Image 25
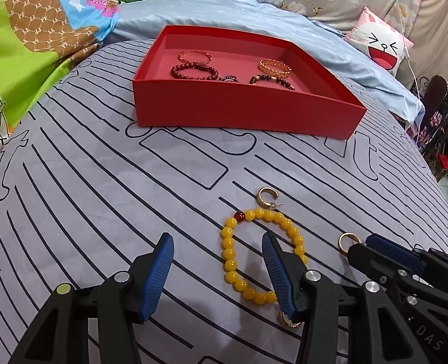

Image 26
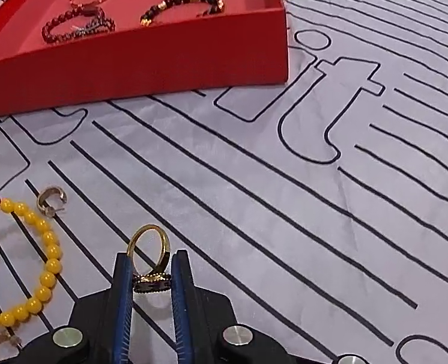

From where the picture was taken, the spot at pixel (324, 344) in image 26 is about 13.1 cm away.
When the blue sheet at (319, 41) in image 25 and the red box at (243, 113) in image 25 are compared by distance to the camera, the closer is the red box.
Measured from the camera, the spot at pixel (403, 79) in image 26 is 20.9 cm away.
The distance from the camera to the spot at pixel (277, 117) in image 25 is 18.7 cm.
